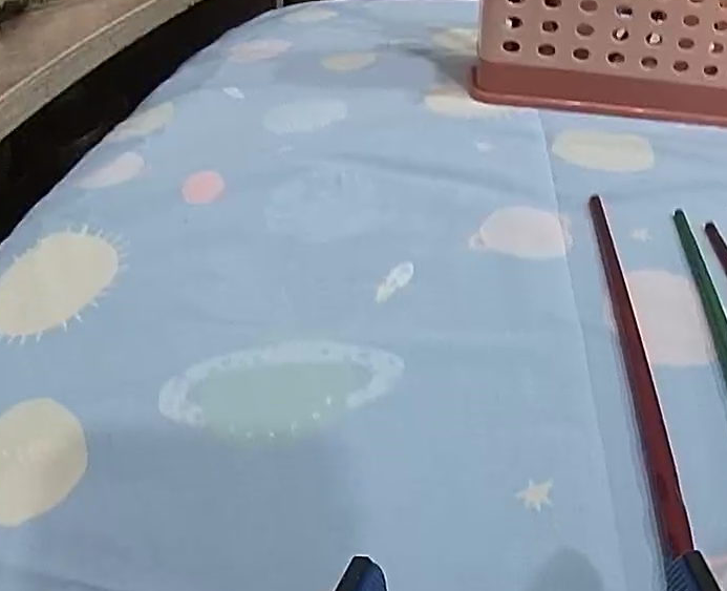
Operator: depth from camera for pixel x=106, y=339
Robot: 8.6 inches.
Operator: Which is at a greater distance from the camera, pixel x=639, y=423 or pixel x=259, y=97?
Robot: Pixel x=259, y=97.
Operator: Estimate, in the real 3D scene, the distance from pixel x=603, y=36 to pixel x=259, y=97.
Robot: 7.6 inches.
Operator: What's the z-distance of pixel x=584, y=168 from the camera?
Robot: 11.1 inches.
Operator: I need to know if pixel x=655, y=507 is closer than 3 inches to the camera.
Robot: Nope.
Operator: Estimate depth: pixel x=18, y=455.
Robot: 7.2 inches.
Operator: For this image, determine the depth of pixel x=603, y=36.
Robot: 12.2 inches.
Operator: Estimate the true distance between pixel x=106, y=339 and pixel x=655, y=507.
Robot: 7.3 inches.
